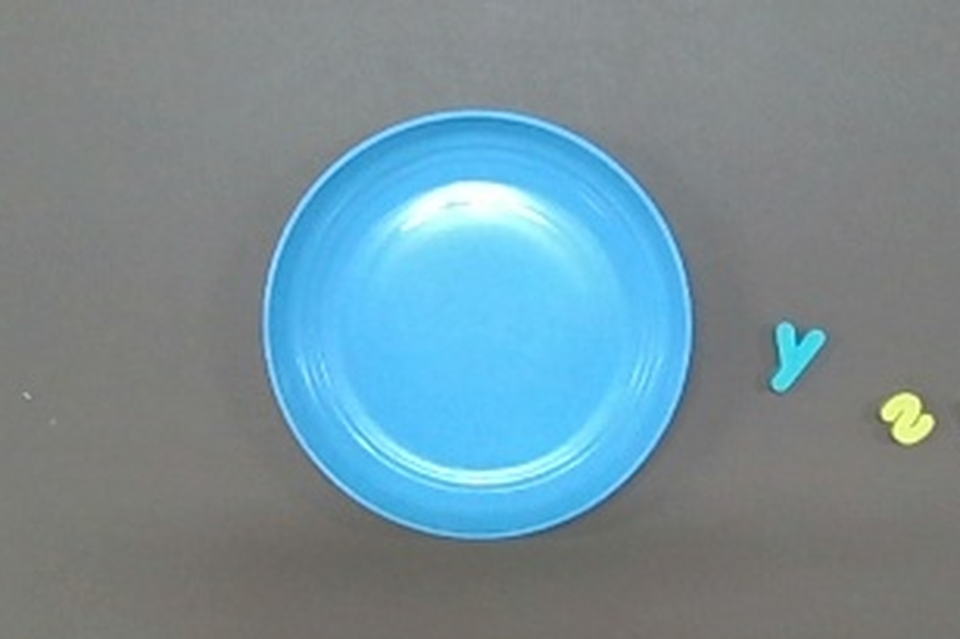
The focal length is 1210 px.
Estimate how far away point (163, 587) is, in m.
0.61
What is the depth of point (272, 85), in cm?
56.7
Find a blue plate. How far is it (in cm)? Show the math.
Location: (478, 297)
Edges: (327, 174), (629, 476)
Size in pixels = √((629 − 327)² + (476 − 174)²) = 427 px
Actual size ≈ 19.7 cm
Distance from the camera = focal length × actual size ÷ size in pixels = 1210 × 19.7 ÷ 427 = 55.8 cm
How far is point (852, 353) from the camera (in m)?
0.58
